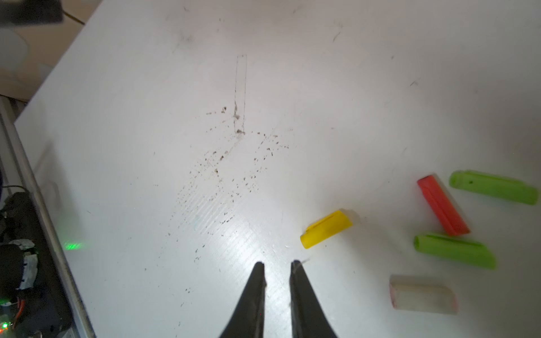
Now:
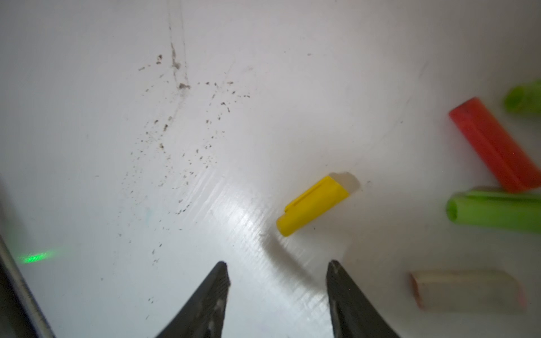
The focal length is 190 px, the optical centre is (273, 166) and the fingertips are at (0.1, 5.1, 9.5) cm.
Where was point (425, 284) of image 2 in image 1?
[398, 291]
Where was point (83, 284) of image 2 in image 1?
[127, 272]
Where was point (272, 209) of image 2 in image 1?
[297, 228]
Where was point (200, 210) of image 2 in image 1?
[240, 222]
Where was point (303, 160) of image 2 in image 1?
[322, 197]
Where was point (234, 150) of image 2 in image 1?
[272, 182]
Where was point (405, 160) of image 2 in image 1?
[389, 206]
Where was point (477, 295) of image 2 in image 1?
[429, 301]
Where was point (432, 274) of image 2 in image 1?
[403, 284]
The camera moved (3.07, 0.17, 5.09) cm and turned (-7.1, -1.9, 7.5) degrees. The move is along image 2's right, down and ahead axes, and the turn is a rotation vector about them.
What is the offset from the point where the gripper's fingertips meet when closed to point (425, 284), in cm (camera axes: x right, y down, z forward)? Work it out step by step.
Same point in image 1: (398, 291)
Lens distortion: small, but non-square pixels can throw off triangulation
Depth ~ 8.6 cm
Right of the camera ~ 6.9 cm
Down from the camera ~ 5.0 cm
From the fingertips = (right, down, depth) - fingertips = (6.9, 5.0, 8.6) - (0.1, 5.1, 9.5) = (6.8, -0.1, -0.9) cm
Would the fingertips close on that exact spot? no
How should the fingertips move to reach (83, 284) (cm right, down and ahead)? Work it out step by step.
Same point in image 1: (127, 272)
Lens distortion: small
Corrected for the turn = (127, 272) rotated by (7.1, 1.9, -7.5) degrees = (158, 257)
Parallax in x = 158 - 83 = 75 px
Pixels from centre = 158 - 273 = -115 px
Depth = (focal length * move right - pixels from centre * move ahead) / parallax = (190 * 3.07 - (-115) * 5.09) / 75 = (583.3 - (-585.35)) / 75 = 1168.65 / 75 = 15.6 cm
Right of the camera ~ -15.7 cm
Down from the camera ~ 9.1 cm
From the fingertips = (right, down, depth) - fingertips = (-15.7, 9.1, 15.6) - (0.1, 5.1, 9.5) = (-15.8, 4.0, 6.1) cm
Would the fingertips close on that exact spot? no
